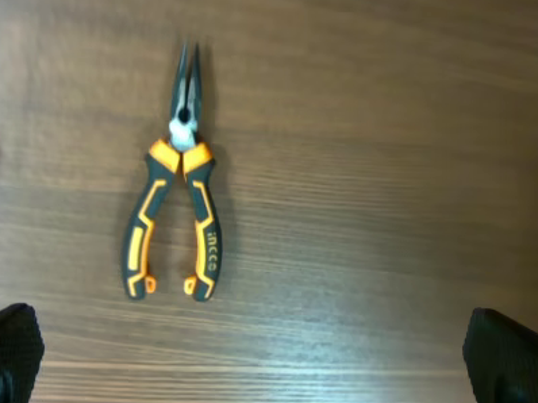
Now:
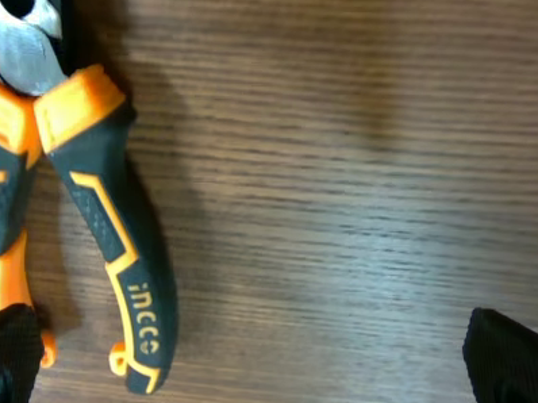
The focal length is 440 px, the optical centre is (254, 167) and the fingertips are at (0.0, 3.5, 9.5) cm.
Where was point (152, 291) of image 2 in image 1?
[217, 237]
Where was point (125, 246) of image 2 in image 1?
[209, 214]
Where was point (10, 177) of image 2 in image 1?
[167, 183]
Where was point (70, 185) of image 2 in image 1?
[191, 187]
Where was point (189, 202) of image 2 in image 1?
[229, 205]
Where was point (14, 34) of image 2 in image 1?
[180, 129]
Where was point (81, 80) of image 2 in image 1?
[201, 147]
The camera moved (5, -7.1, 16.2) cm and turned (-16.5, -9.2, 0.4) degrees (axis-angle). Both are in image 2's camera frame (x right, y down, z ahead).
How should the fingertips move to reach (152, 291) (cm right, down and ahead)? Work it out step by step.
In image 1: (217, 237)
Lens distortion: small
Corrected for the turn = (217, 237) rotated by (16.5, 9.2, -0.4) degrees = (288, 109)
Shift in y = 109 - 291 = -182 px
Pixels from centre = 109 - 167 = -58 px
Depth = (focal length * move down - pixels from centre * move ahead) / shift = (440 * (-7.1) - (-58) * 16.2) / (-182) = (-3124 - (-939.6)) / (-182) = -2184.4 / (-182) = 12.0 cm
Right of the camera = (x - centre x) * depth / focal length = (152 - 254) * 12.0 / 440 = -2.8 cm
Down from the camera = (y - centre y) * depth / focal length = (291 - 167) * 12.0 / 440 = 3.4 cm
From the fingertips = (right, down, depth) - fingertips = (-2.8, 3.4, 12.0) - (0.0, 3.5, 9.5) = (-2.8, -0.1, 2.5) cm
Is that point where the fingertips would close? no
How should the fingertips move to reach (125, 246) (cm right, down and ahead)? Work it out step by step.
In image 1: (209, 214)
Lens distortion: small
Corrected for the turn = (209, 214) rotated by (16.5, 9.2, -0.4) degrees = (280, 86)
Shift in y = 86 - 246 = -160 px
Pixels from centre = 86 - 167 = -81 px
Depth = (focal length * move down - pixels from centre * move ahead) / shift = (440 * (-7.1) - (-81) * 16.2) / (-160) = (-3124 - (-1312.2)) / (-160) = -1811.8 / (-160) = 11.3 cm
Right of the camera = (x - centre x) * depth / focal length = (125 - 254) * 11.3 / 440 = -3.3 cm
Down from the camera = (y - centre y) * depth / focal length = (246 - 167) * 11.3 / 440 = 2.0 cm
From the fingertips = (right, down, depth) - fingertips = (-3.3, 2.0, 11.3) - (0.0, 3.5, 9.5) = (-3.3, -1.5, 1.8) cm
Is that point where the fingertips would close? no
